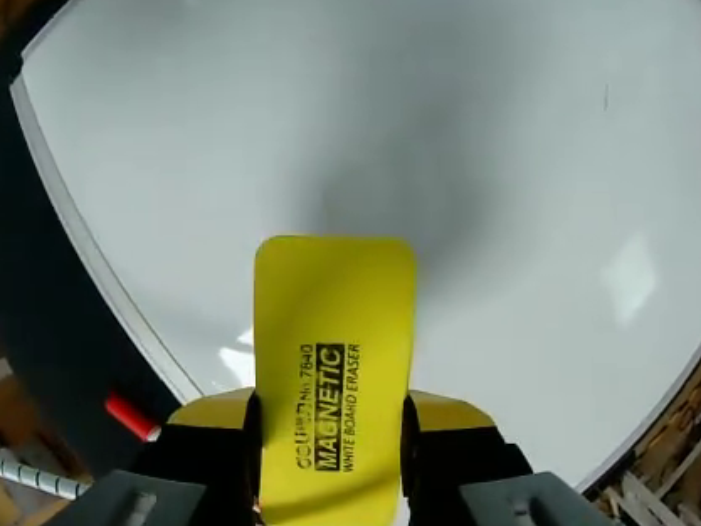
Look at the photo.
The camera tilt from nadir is 7°.
